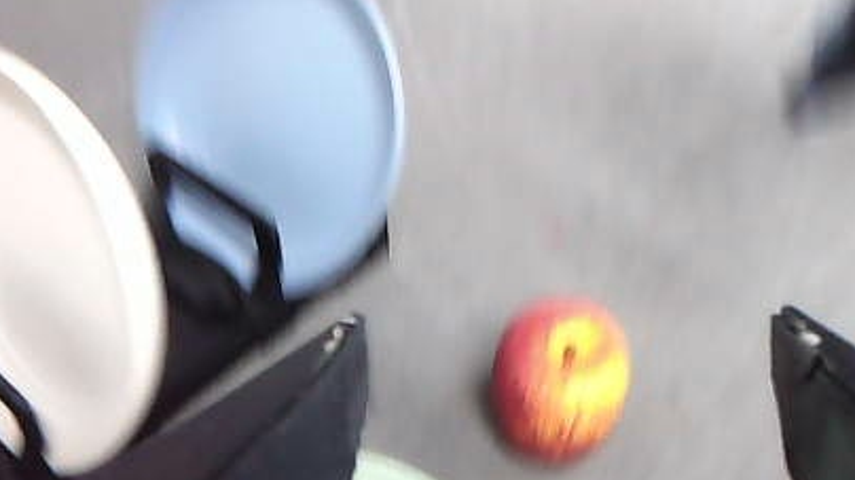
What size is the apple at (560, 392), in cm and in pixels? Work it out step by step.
Physical size ≈ 8.2 cm
Opposite edges: (560, 299), (560, 459)
Size in the image = 459 - 299 = 160 px
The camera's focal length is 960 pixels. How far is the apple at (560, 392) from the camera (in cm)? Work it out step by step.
Depth = focal length × physical size / size in the image = 960 × 8.2 / 160 = 49.2 cm
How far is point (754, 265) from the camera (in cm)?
62.1
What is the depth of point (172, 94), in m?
0.569
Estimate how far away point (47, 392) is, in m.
0.470
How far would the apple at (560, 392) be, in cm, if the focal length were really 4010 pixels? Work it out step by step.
Depth = focal length × physical size / size in the image = 4010 × 8.2 / 160 = 205.5 cm
